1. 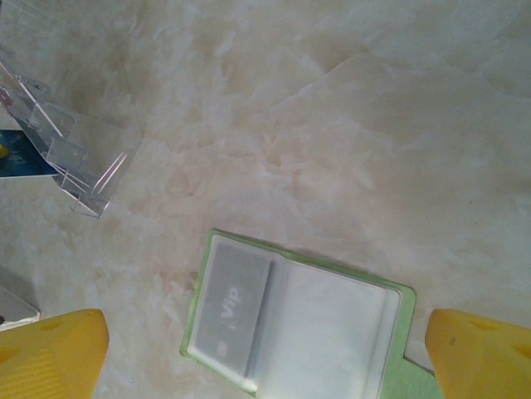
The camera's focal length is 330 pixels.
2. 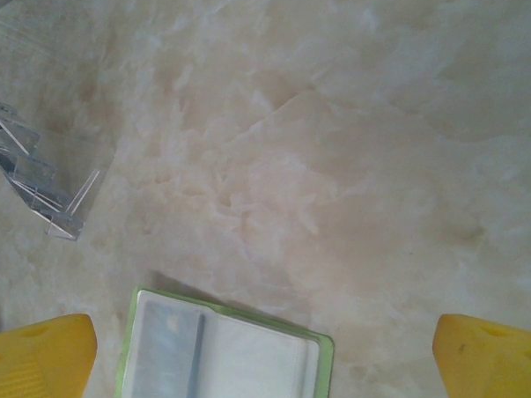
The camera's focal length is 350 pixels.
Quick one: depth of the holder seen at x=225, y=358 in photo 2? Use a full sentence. From the lens, the holder seen at x=225, y=358 in photo 2 is about 218 mm away.
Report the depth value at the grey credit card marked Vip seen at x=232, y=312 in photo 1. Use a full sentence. The camera depth at the grey credit card marked Vip seen at x=232, y=312 in photo 1 is 239 mm.
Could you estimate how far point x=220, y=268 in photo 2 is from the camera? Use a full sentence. In camera coordinates, point x=220, y=268 in photo 2 has a depth of 244 mm.
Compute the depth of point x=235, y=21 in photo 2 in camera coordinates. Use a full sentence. Point x=235, y=21 in photo 2 appears at a camera distance of 275 mm.
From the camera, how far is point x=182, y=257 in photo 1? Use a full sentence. The distance between the lens and point x=182, y=257 in photo 1 is 282 mm.
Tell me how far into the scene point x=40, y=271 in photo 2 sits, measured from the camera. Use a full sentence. The camera sees point x=40, y=271 in photo 2 at a depth of 377 mm.
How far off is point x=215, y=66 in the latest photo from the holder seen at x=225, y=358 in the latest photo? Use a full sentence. Taking depth into account, the holder seen at x=225, y=358 in the latest photo and point x=215, y=66 in the latest photo are 217 mm apart.
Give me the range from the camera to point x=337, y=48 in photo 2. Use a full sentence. Point x=337, y=48 in photo 2 sits 221 mm from the camera.
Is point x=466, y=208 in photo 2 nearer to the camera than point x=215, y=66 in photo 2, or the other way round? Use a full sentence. In the depth comparison of point x=215, y=66 in photo 2 and point x=466, y=208 in photo 2, the closer one is point x=466, y=208 in photo 2.
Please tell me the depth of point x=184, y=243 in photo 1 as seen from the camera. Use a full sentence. From where the picture was taken, point x=184, y=243 in photo 1 is about 283 mm away.
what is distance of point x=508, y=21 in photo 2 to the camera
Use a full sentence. The depth of point x=508, y=21 in photo 2 is 172 mm.
